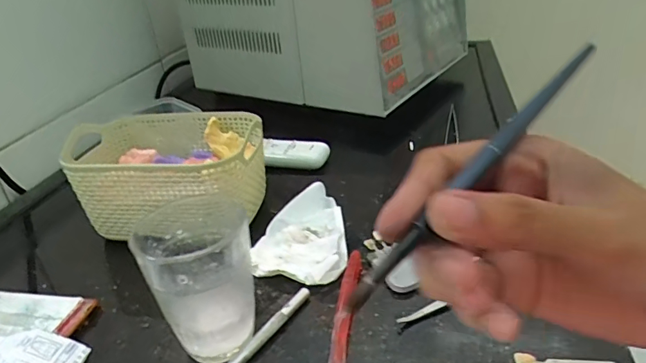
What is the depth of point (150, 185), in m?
0.408
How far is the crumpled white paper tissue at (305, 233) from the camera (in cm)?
40.1
